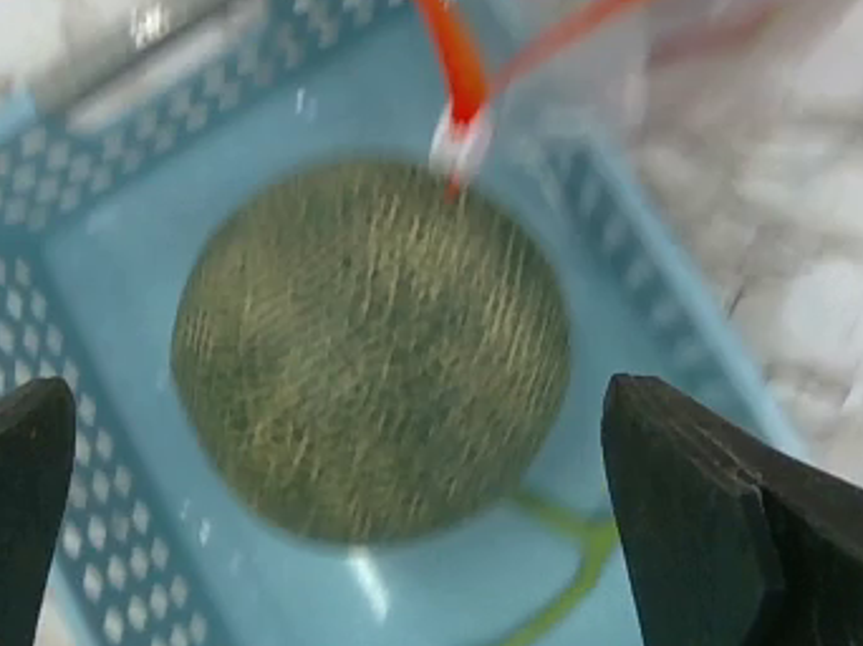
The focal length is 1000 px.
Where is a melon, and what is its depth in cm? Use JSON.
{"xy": [364, 346], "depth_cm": 25.6}
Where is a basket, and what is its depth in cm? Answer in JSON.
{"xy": [51, 225], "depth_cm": 38.9}
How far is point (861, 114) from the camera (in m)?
0.353
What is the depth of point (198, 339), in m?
0.273
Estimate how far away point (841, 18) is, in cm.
35.8
